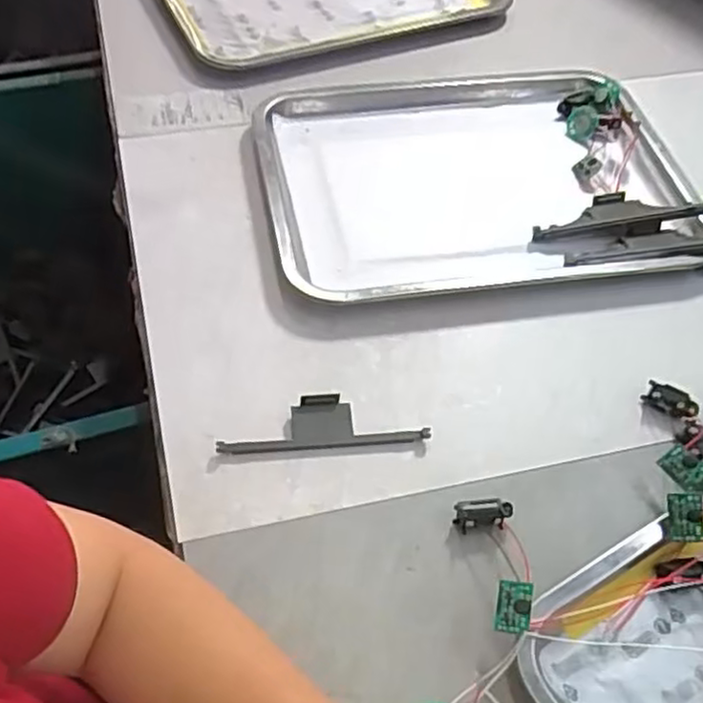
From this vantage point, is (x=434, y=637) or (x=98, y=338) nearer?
(x=434, y=637)

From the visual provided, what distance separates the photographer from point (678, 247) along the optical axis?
57.6cm

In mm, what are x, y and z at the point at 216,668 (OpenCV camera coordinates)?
(-64, 150, 311)

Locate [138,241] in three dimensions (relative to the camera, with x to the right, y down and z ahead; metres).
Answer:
(-0.168, -0.083, 0.559)

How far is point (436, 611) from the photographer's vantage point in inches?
15.44

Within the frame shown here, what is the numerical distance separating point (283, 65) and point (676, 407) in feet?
1.597

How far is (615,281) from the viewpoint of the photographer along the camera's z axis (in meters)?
0.564

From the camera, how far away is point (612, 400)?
0.500 meters

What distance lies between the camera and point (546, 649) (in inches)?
14.86

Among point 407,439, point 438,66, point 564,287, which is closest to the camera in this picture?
point 407,439

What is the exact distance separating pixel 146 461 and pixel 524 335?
304mm

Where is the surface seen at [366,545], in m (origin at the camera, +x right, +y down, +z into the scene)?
(0.009, 0.121, 0.417)

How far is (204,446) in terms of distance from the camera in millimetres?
450

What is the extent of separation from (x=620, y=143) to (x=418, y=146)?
0.183 metres

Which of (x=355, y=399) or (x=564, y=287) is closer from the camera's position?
(x=355, y=399)

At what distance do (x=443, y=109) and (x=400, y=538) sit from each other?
43.8cm

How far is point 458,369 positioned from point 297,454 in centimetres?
13.6

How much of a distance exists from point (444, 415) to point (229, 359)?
0.159 metres

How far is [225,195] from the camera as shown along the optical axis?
603 mm

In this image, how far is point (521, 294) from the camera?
1.803 feet

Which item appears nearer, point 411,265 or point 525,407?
point 525,407

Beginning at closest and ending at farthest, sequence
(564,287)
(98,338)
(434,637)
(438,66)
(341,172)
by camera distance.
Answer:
1. (434,637)
2. (564,287)
3. (341,172)
4. (438,66)
5. (98,338)

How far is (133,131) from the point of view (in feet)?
2.182
